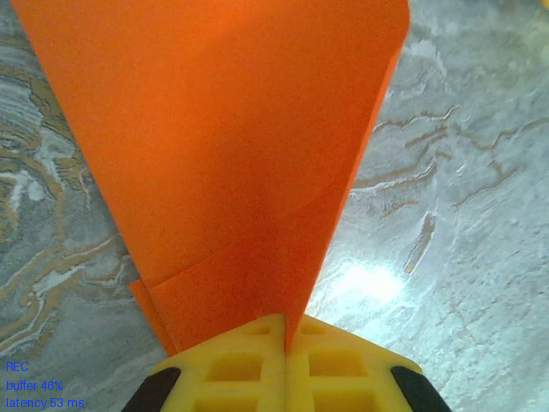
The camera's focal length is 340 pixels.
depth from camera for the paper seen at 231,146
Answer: 9.3 centimeters
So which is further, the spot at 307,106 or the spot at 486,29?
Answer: the spot at 486,29
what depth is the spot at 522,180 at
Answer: 14.7 centimeters
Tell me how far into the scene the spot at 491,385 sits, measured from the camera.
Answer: 13.4 centimeters
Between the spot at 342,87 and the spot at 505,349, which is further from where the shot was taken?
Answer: the spot at 505,349
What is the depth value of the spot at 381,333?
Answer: 11.5 centimeters
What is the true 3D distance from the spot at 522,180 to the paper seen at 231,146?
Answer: 13.3 centimeters
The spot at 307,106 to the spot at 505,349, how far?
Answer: 13.0 centimeters
